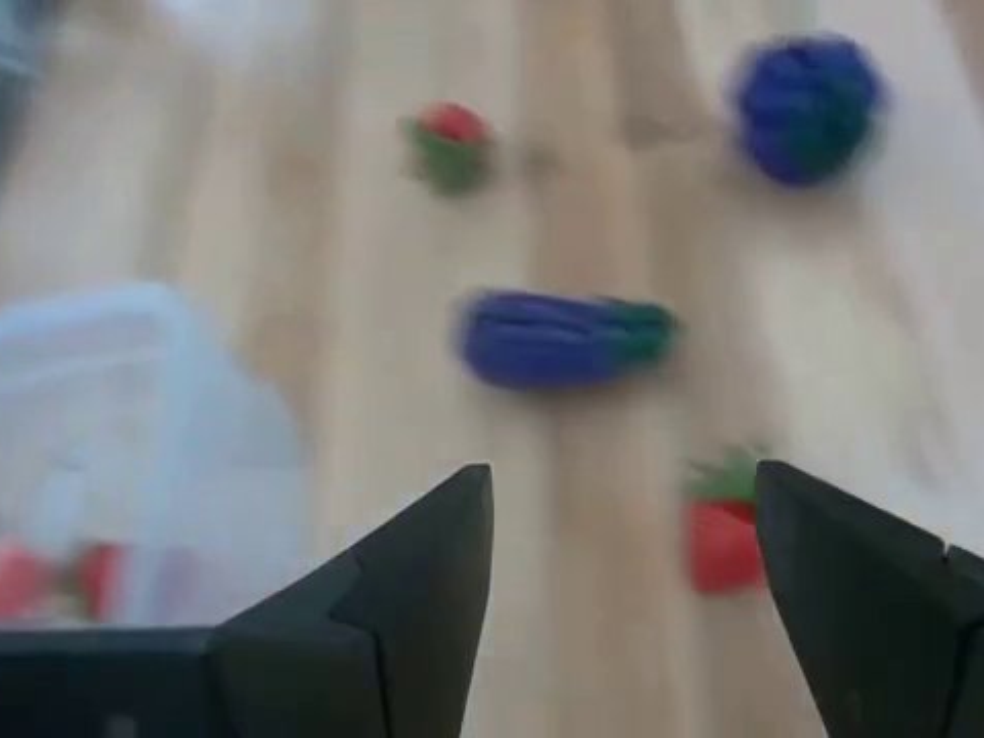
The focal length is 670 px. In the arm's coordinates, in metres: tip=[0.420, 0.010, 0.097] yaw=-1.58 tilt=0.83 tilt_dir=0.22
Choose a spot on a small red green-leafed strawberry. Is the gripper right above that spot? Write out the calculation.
Small red green-leafed strawberry: at (447, 130)
Going straight down, the gripper lands at: (682, 579)
Error right in the picture ≈ -0.077 m
Error up in the picture ≈ 0.170 m
Picture right, in the arm's axes = (cos(yaw), sin(yaw)) = (cos(-1.58), sin(-1.58)) = (-0.009, -1.000)
Picture up, in the arm's axes = (-sin(yaw), cos(yaw)) = (1.000, -0.009)
Move = error right × picture right + error up × picture up = -0.077 × (-0.009, -1.000) + 0.170 × (1.000, -0.009) = (0.171, 0.075) m
Goal = tip + move = (0.420, 0.010) + (0.171, 0.075) = (0.591, 0.085) m
Length of the move = √(0.171² + 0.075²) = 0.187 m
Lined up (within 0.02 m)? 0.187 ≥ 0.02, so no
